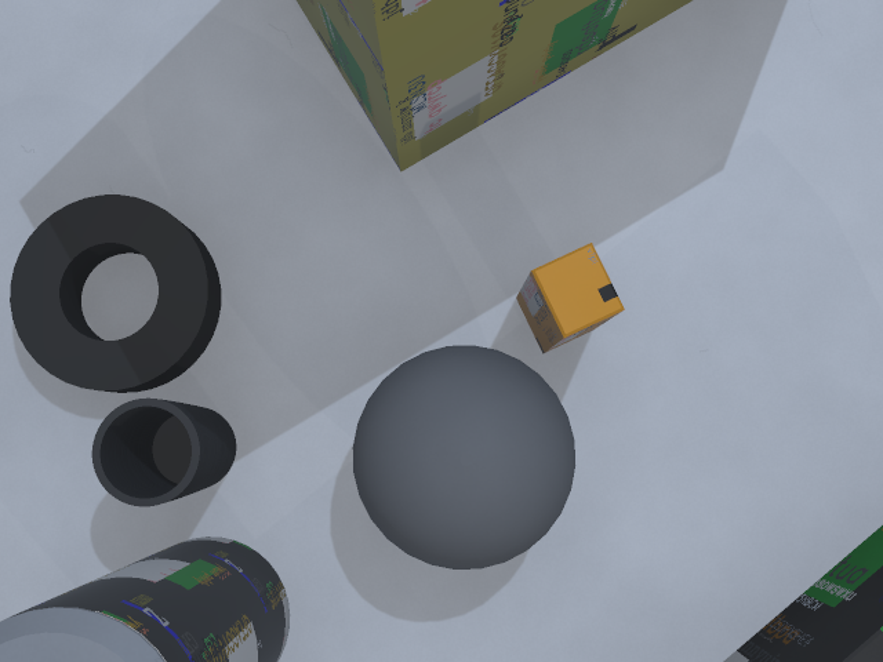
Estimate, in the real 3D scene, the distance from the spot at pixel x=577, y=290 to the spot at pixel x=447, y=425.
0.05 m
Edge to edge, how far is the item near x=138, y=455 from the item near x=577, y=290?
0.10 m
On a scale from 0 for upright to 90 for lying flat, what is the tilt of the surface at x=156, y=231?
90 deg
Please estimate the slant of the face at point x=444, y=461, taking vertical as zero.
81 deg
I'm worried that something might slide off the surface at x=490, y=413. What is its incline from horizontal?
23 deg
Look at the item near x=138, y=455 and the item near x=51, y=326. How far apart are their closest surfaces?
0.01 m
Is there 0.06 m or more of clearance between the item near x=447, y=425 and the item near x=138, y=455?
no
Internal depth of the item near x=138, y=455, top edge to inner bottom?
0.05 m
